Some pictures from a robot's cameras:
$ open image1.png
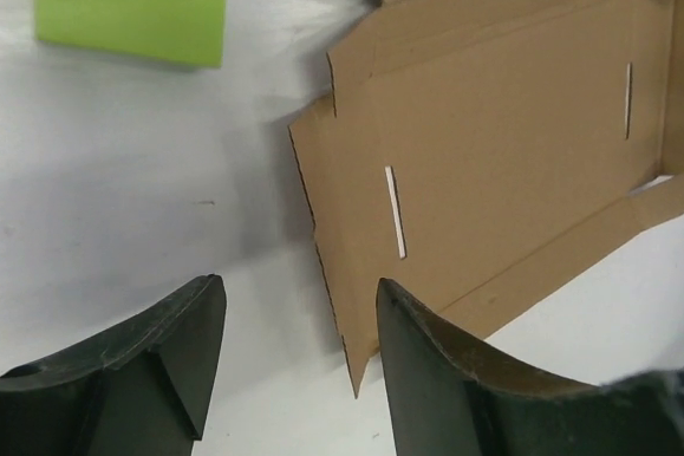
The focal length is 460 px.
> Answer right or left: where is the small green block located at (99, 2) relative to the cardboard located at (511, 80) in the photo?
Left.
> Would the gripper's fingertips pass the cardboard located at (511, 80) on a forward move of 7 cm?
No.
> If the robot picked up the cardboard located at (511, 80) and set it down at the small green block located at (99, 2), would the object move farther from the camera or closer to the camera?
Closer.
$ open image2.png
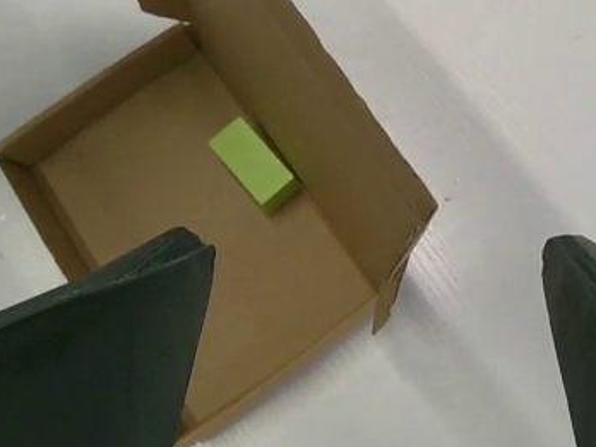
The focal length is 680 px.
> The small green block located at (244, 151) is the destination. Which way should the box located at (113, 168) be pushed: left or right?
Right.
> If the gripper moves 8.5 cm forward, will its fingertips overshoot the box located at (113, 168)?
No.
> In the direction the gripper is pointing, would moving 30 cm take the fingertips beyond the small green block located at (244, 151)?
Yes.
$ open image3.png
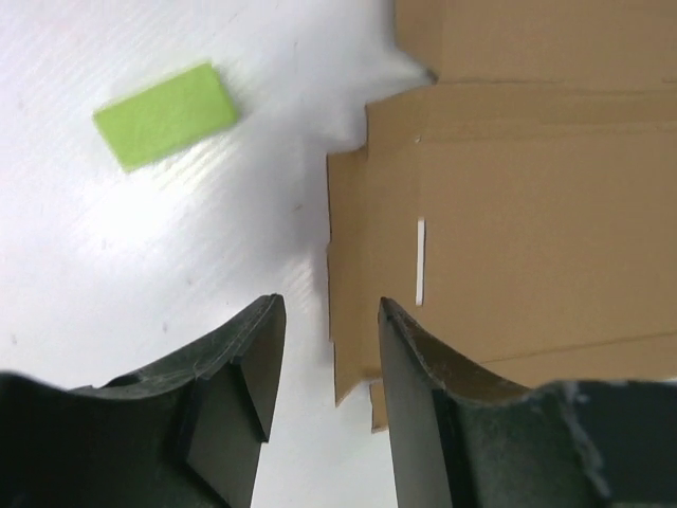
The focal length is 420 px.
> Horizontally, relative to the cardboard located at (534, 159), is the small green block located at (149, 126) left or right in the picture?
Left.
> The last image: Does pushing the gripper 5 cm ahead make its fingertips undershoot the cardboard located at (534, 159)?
Yes.
